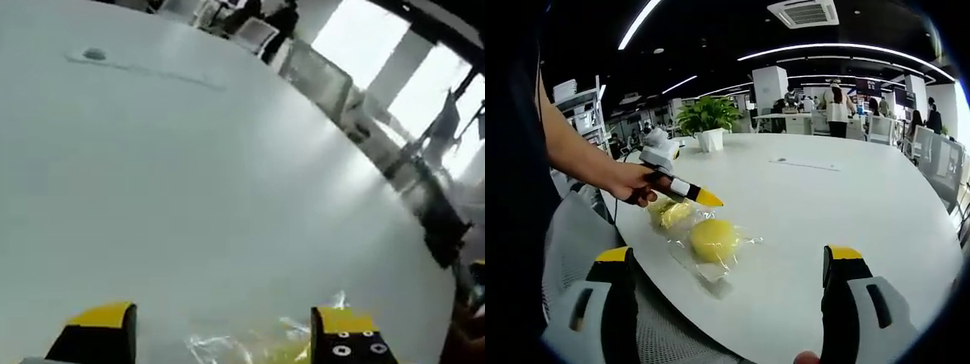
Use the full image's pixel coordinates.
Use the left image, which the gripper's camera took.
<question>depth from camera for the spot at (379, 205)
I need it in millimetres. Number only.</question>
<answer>477</answer>
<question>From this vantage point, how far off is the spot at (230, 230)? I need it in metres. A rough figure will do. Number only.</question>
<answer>0.22</answer>
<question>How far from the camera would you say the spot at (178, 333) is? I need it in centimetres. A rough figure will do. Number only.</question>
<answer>14</answer>
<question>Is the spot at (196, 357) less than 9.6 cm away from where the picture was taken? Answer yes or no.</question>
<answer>no</answer>
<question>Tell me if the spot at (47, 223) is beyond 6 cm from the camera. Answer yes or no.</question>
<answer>yes</answer>
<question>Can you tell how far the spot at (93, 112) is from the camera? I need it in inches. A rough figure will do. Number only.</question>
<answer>9</answer>
